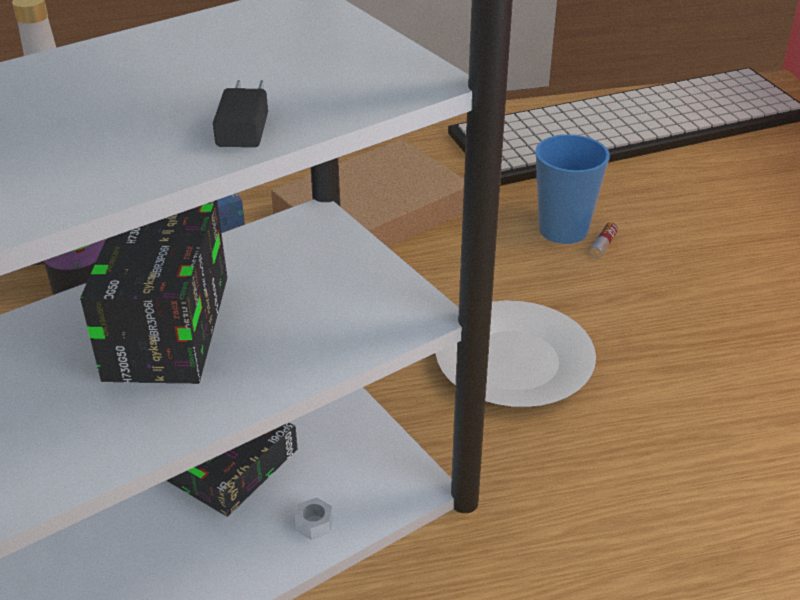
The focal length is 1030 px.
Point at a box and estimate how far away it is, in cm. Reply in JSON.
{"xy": [388, 192], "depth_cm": 109.4}
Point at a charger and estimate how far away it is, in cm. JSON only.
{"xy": [241, 116], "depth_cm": 52.4}
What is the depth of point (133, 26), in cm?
366.3
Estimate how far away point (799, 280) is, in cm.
102.9
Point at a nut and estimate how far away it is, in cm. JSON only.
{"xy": [315, 526], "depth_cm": 75.8}
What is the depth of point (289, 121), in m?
0.553
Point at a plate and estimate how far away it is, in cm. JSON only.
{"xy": [530, 355], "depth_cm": 93.6}
